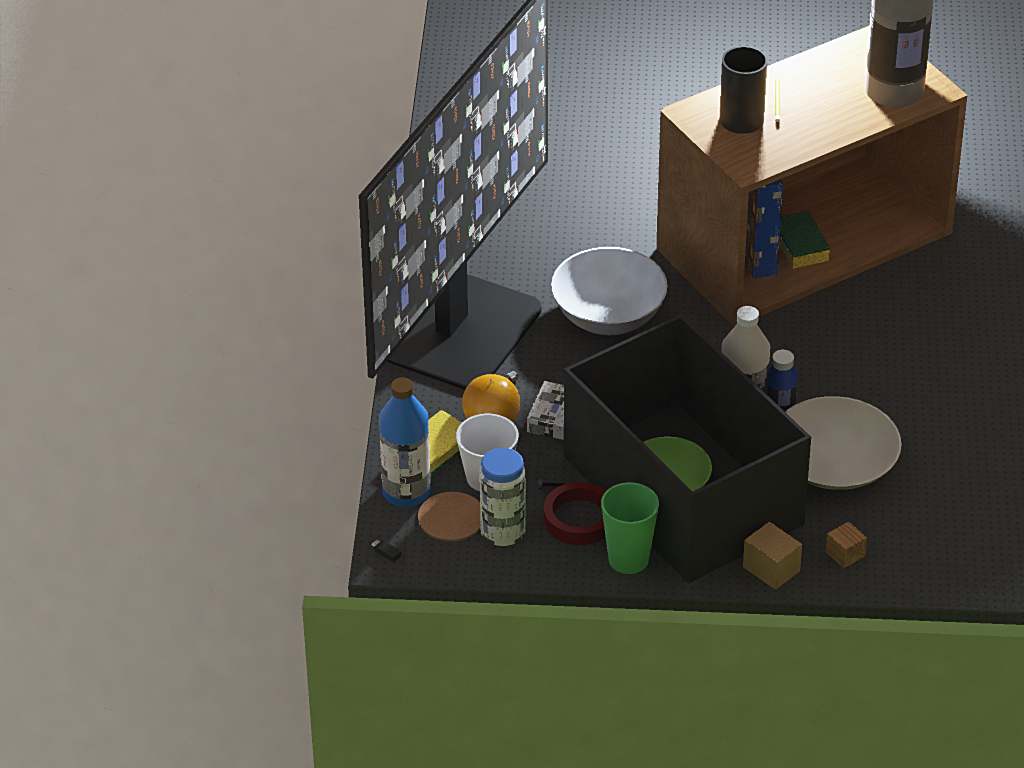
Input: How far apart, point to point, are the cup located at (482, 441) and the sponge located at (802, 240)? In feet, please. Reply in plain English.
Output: The actual distance between the cup located at (482, 441) and the sponge located at (802, 240) is close to 2 ft.
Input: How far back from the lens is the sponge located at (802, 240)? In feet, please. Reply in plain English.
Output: The depth of the sponge located at (802, 240) is 16 ft.
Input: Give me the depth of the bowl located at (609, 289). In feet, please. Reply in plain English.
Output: The estimated depth of the bowl located at (609, 289) from the camera is 16 ft.
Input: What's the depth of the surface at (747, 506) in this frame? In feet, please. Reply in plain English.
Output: From the viewpoint of this photo, the surface at (747, 506) is 15 ft away.
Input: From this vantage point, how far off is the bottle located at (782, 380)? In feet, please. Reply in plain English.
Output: Measured from the camera, the bottle located at (782, 380) is 15 ft away.
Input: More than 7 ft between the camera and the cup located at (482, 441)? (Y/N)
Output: Y
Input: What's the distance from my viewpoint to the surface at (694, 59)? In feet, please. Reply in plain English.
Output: Seen from the camera, the surface at (694, 59) lies at a depth of 17 ft.
